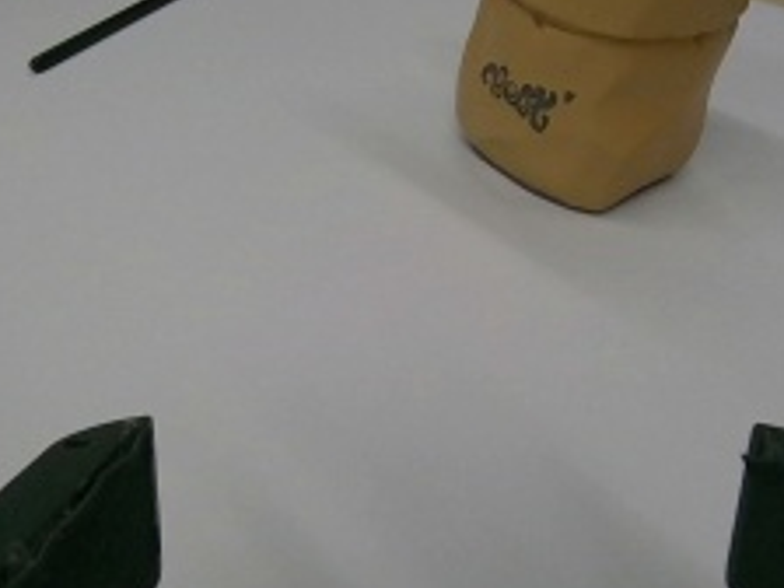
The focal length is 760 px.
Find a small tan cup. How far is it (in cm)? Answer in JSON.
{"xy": [589, 54], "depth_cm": 21.7}
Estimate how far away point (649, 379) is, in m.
0.201
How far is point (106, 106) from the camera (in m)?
0.304
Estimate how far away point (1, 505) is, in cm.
7.4
